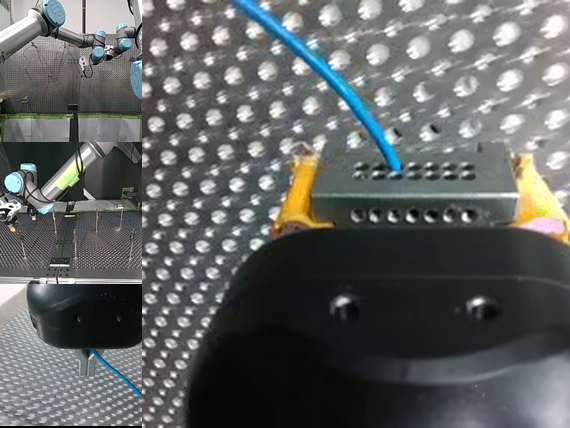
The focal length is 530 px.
Operator: If I'm looking through this camera, how far away is the grey connector near (417, 182)?
1: 3 inches
2: 5 inches
Robot: 2
Operator: Tell me how far into the scene point (322, 375) sits, measured from the camera.
1: 3 inches
2: 2 inches
Robot: 1
Operator: From this vantage point, how far off is point (422, 182)?
1: 3 inches
2: 5 inches
3: 9 inches
4: 16 inches
Robot: 2
Operator: Range to point (490, 101)?
1: 2 inches
2: 10 inches
3: 5 inches
4: 1 inch
Robot: 2
